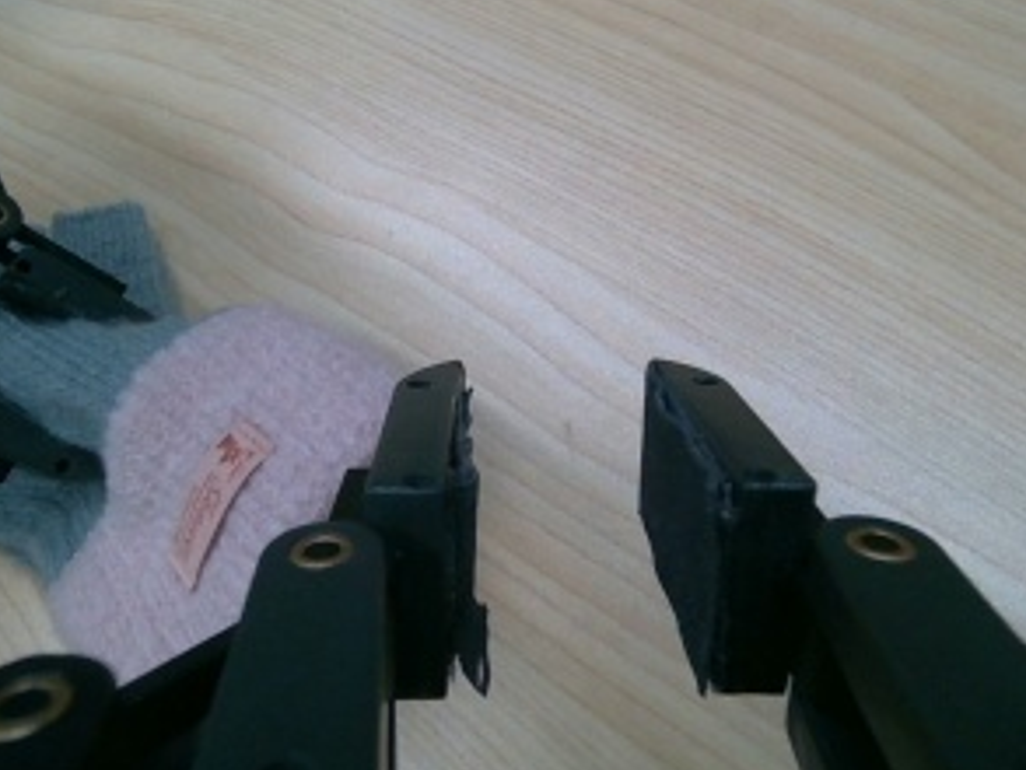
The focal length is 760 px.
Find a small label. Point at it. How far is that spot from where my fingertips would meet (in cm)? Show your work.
Where the fingertips would meet: at (552, 415), depth ≈ 11.2 cm
Small label: at (243, 449), depth ≈ 14.5 cm
Forward = object depth - fingertip depth = 14.5 - 11.2 = 3.3 cm
Right of the fingertips ≈ -5.6 cm
Down from the fingertips ≈ 0.9 cm
Straight-line distance = √(forward² + right² + down²) = √(3.3² + (-5.6)² + 0.9²) = 6.6 cm
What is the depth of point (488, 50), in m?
0.236
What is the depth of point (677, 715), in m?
0.151
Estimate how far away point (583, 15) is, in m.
0.238
